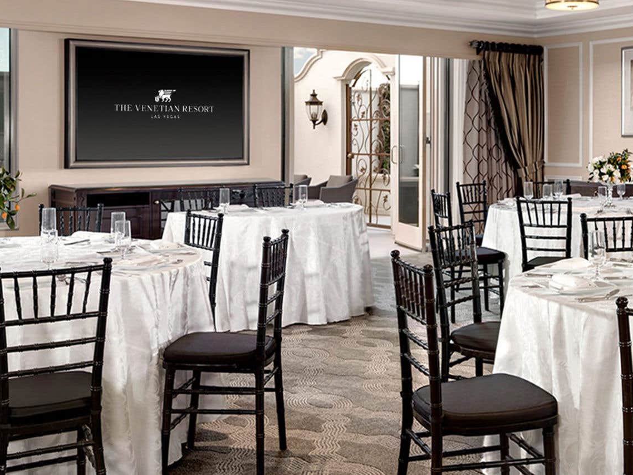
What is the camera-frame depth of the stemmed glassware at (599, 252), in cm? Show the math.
Edges: (598, 230), (598, 280)
Real span across the view ~ 18.5 cm
Apparent span = 280 - 230 = 50 px
Focal length ~ 930 px
Distance from the camera = focal length * real span / apparent span = 930 * 18.5 / 50 = 344.1 cm
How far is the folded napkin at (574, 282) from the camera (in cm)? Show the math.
Edges: (549, 281), (594, 286)
Real span across the view ~ 15.8 cm
Apparent span = sqrt((594 - 549)**2 + (286 - 281)**2) = 45 px
Distance from the camera = focal length * real span / apparent span = 930 * 15.8 / 45 = 326.5 cm
